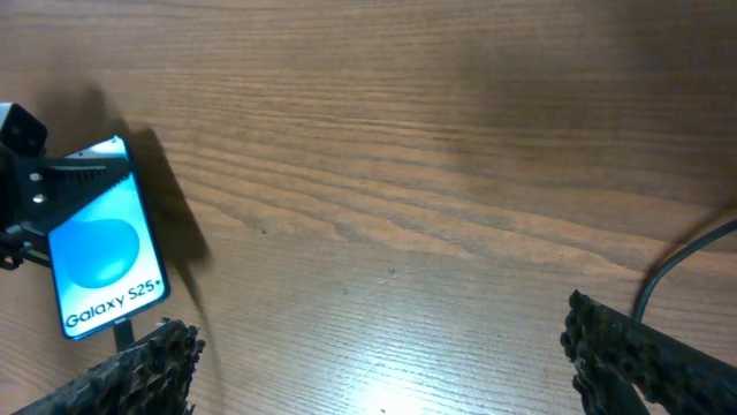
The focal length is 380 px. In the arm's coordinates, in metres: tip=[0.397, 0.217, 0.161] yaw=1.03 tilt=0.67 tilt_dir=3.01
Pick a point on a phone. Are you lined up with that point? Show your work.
Phone: pixel (111, 281)
Where the gripper would land if lowered straight down: (441, 300)
Offset right in the picture ~ -0.232 m
Offset up in the picture ~ 0.010 m
Picture right, in the arm's axes = (cos(yaw), sin(yaw)) = (cos(1.03), sin(1.03)) = (0.515, 0.857)
Picture up, in the arm's axes = (-sin(yaw), cos(yaw)) = (-0.857, 0.515)
Move = offset right * picture right + offset up * picture up = -0.232 * (0.515, 0.857) + 0.010 * (-0.857, 0.515) = (-0.128, -0.194) m
New position = tip + move = (0.397, 0.217) + (-0.128, -0.194) = (0.269, 0.023) m
Distance to move = sqrt((-0.128)**2 + (-0.194)**2) = 0.232 m
Lined up (within 0.02 m)? 0.232 >= 0.02, so no
